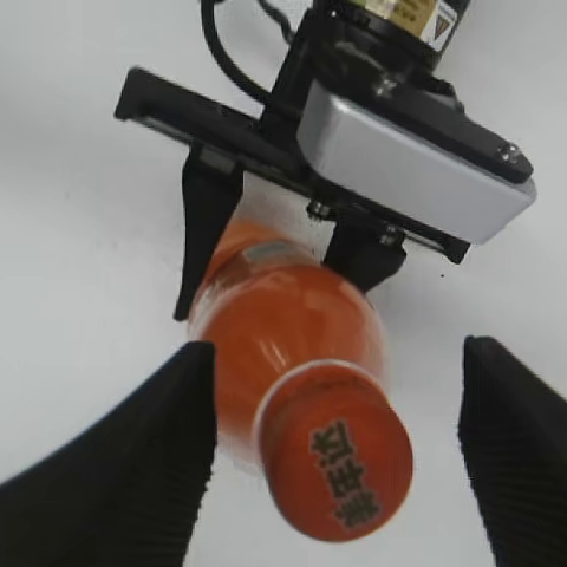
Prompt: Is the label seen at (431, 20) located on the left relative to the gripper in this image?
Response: No

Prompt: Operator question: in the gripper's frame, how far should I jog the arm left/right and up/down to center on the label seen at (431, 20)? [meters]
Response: Right by 0.03 meters; up by 0.07 meters

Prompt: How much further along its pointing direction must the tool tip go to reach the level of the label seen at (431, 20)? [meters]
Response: 0.12 meters

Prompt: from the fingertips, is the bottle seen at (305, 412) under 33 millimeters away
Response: Yes

